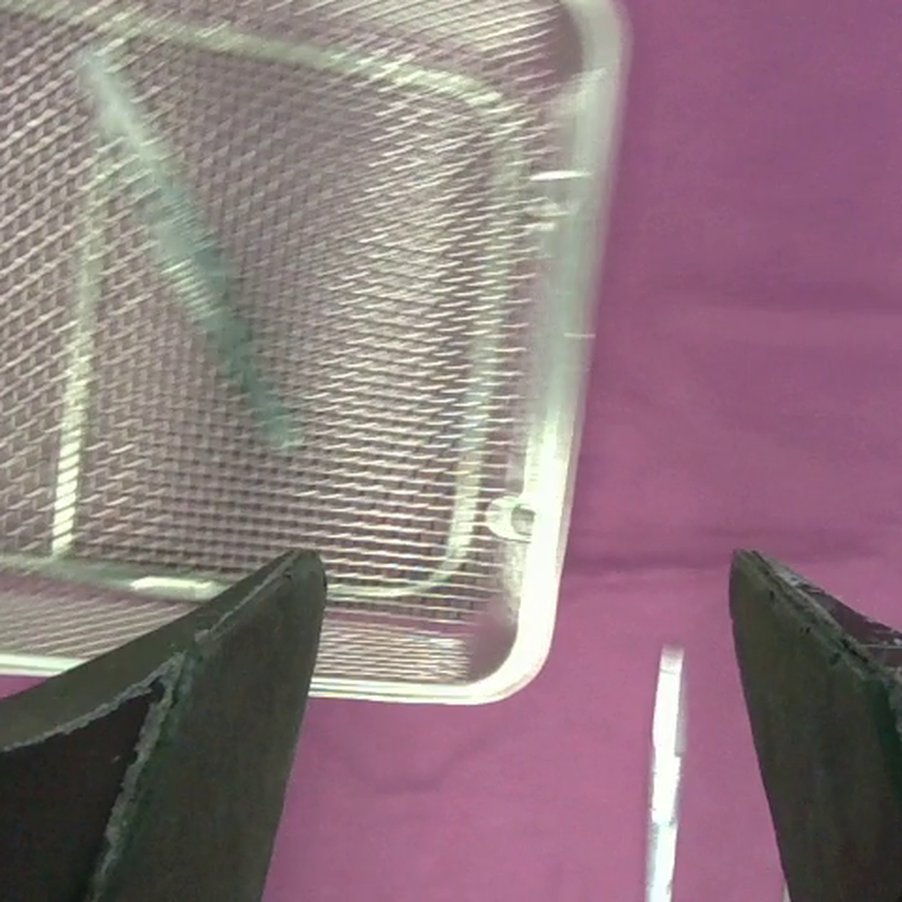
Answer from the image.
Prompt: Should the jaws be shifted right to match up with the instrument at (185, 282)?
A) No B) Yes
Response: A) No

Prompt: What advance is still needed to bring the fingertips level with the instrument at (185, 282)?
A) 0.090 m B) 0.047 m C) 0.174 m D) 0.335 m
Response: C) 0.174 m

